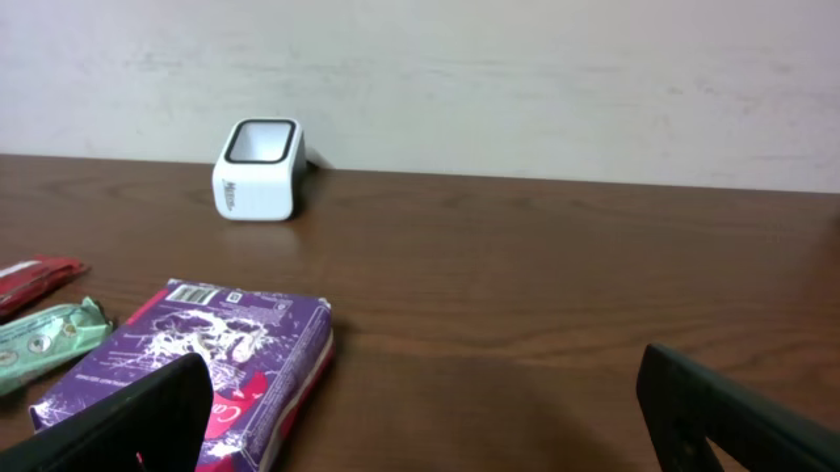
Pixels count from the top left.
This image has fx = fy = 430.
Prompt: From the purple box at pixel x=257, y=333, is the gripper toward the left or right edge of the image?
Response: Right.

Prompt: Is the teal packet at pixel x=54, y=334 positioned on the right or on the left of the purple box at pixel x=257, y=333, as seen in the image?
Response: Left.

